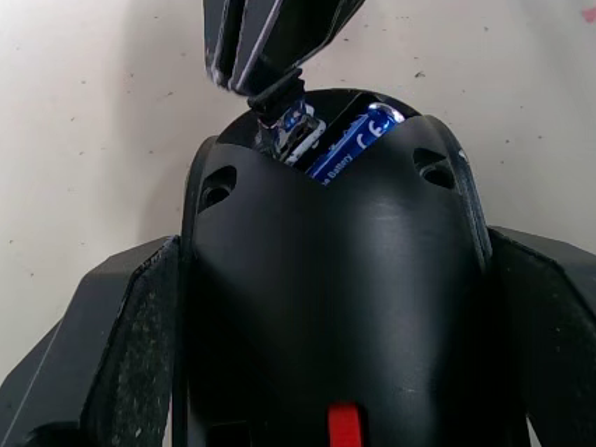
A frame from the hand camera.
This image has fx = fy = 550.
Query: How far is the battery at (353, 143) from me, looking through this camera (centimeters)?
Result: 9.9 centimeters.
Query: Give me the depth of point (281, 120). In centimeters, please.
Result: 10.3 centimeters.
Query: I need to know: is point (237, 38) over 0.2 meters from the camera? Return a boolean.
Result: False
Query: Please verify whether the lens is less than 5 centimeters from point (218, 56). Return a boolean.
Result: False
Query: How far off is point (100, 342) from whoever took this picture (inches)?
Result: 2.4 inches.
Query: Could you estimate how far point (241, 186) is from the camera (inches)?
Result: 3.8 inches.
